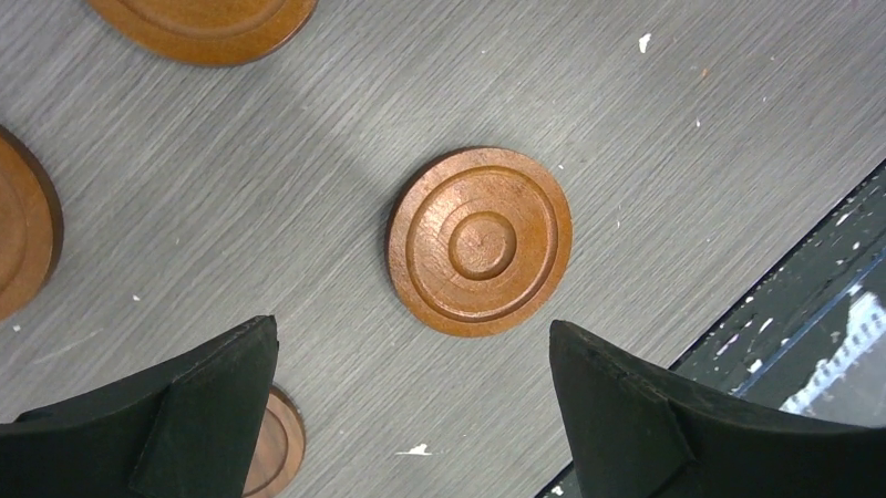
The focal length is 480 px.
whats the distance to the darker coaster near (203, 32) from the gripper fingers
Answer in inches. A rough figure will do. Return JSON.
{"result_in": 6}
